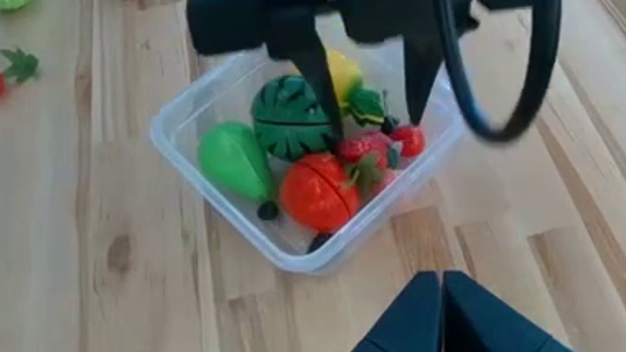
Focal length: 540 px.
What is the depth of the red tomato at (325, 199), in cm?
35.3
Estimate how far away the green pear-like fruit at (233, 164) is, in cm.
39.4
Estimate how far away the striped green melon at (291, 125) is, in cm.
39.0
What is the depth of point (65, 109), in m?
0.456
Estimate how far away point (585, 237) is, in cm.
38.1
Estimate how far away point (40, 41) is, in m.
0.494
